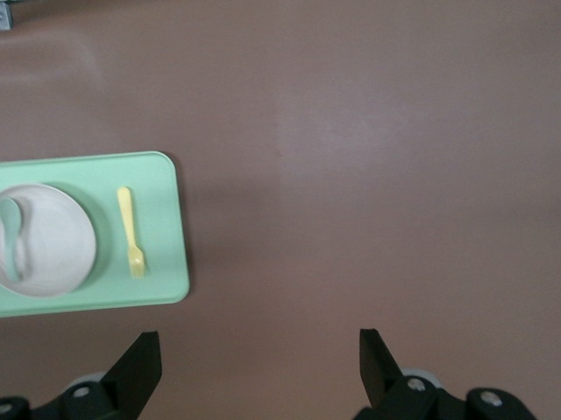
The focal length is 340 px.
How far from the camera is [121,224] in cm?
58.1

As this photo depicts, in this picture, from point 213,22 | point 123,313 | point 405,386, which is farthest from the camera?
point 123,313

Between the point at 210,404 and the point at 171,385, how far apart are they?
83 mm

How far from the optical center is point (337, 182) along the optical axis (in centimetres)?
58.0

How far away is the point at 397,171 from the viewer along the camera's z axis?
58.0cm

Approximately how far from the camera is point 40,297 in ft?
1.960

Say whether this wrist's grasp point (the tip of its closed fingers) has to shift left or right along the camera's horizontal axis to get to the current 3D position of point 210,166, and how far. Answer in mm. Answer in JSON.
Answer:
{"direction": "left", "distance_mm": 110}

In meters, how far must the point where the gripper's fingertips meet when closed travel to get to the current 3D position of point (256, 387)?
0.545

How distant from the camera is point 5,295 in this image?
596 millimetres

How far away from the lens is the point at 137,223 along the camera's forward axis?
58.2 centimetres

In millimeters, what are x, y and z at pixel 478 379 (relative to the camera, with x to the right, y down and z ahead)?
(372, 321, 640)

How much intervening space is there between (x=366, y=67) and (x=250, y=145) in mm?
230

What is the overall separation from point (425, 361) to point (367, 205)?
32.2 cm

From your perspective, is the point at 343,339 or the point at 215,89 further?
the point at 343,339

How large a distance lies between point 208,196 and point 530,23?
1.971ft

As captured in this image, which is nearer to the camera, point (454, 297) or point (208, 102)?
point (208, 102)

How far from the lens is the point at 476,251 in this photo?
603 mm

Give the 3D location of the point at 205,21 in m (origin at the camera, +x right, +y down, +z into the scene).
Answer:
(-0.123, -0.304, 0.538)

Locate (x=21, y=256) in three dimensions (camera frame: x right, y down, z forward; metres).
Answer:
(-0.449, 0.078, 0.577)

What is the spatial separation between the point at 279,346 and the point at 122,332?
0.287 m

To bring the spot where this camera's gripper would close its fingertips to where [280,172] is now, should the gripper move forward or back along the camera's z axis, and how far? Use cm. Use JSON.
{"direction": "forward", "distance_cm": 41.2}

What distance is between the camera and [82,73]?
0.546 metres

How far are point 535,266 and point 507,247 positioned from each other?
0.065 meters

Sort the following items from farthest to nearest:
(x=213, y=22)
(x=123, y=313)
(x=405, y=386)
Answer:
(x=123, y=313) → (x=213, y=22) → (x=405, y=386)

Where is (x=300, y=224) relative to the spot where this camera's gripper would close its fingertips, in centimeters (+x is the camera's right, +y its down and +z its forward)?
(4.1, -3.7, 42.6)

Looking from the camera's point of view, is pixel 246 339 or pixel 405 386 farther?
pixel 246 339

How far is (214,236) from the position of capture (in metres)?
0.590
